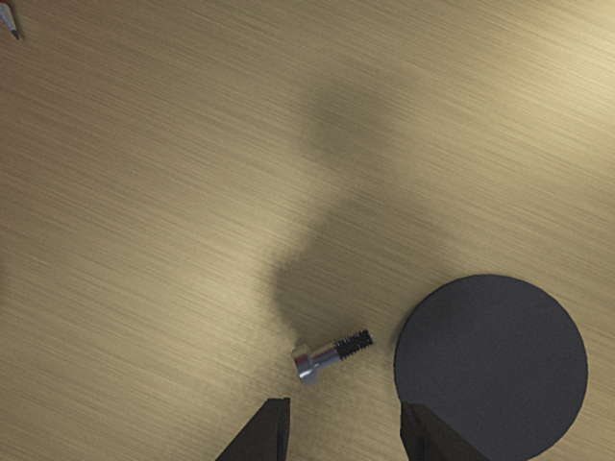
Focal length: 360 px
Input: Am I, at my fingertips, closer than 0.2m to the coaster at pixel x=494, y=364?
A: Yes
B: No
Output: A
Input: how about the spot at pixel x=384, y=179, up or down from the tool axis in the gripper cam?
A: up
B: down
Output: A
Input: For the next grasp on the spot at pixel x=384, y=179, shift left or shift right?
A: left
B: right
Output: B
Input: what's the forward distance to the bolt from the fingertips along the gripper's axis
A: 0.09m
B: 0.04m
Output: B
